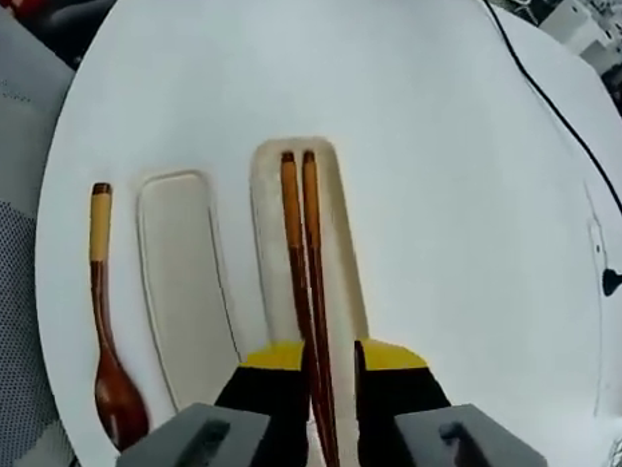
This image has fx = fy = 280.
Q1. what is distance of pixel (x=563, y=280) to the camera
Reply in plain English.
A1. Pixel (x=563, y=280) sits 0.207 m from the camera.

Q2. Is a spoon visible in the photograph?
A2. Yes, a spoon is visible on the left side of the table.

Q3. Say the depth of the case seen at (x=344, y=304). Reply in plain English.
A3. From the lens, the case seen at (x=344, y=304) is about 0.163 m away.

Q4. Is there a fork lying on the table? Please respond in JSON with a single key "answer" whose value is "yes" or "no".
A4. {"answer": "no"}

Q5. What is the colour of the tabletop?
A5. White

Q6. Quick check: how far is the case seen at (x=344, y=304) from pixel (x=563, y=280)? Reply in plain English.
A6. Going straight from the case seen at (x=344, y=304) to pixel (x=563, y=280) covers 0.249 m.

